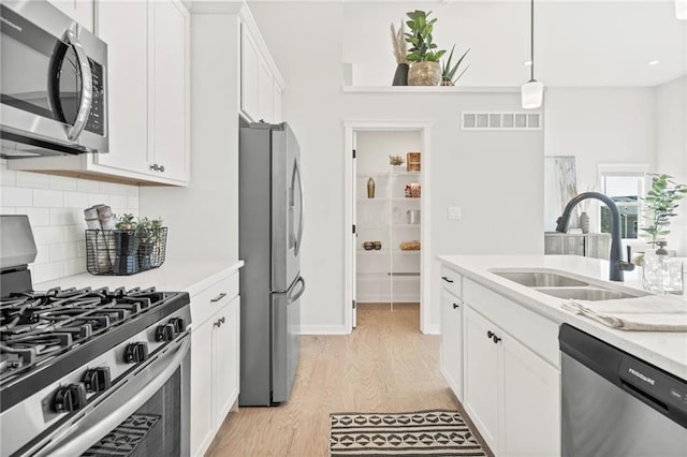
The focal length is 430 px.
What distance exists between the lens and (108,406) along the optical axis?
1.02m

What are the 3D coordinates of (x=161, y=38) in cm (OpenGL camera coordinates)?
(-92, 97, -219)

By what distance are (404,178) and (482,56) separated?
6.99ft

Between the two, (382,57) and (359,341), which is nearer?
(359,341)

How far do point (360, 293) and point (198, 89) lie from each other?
3895 millimetres

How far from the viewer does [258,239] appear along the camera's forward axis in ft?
8.52

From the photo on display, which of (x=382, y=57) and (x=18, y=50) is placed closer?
(x=18, y=50)

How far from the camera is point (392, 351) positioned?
12.4ft

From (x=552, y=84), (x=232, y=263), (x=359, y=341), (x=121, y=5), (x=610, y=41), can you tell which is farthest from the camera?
(x=552, y=84)

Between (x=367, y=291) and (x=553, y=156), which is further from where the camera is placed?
(x=553, y=156)

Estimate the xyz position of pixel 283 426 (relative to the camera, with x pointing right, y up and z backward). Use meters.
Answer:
(-0.33, -1.10, -2.39)

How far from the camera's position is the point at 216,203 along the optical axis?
2568 millimetres

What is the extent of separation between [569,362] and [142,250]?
1.86 m

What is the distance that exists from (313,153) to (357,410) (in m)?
2.52

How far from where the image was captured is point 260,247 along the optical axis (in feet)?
8.53

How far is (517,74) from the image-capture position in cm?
662

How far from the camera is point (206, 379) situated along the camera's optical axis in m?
1.88

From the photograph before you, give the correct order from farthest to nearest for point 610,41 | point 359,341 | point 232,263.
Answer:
1. point 610,41
2. point 359,341
3. point 232,263

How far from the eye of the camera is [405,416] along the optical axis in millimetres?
2496

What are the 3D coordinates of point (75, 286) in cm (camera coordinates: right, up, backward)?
(-103, -23, -167)

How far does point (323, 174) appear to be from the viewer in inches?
169

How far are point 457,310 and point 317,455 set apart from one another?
3.49 ft

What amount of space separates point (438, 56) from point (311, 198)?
6.16 feet
